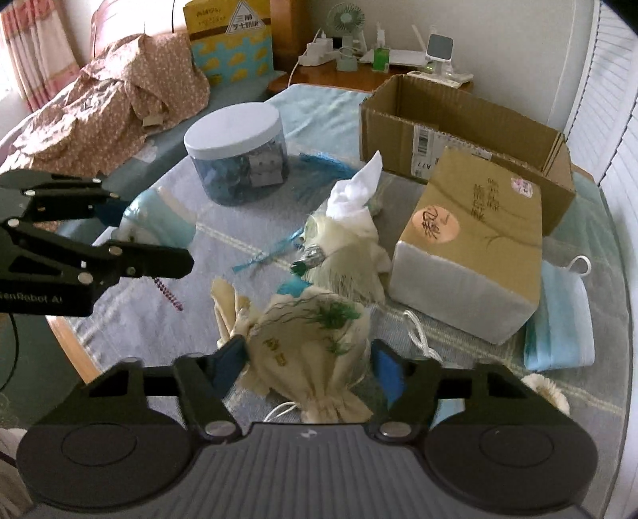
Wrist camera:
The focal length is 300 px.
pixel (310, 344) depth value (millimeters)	130
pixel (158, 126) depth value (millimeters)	609
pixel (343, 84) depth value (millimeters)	607
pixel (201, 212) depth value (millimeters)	287
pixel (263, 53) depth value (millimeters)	706
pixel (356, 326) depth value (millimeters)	129
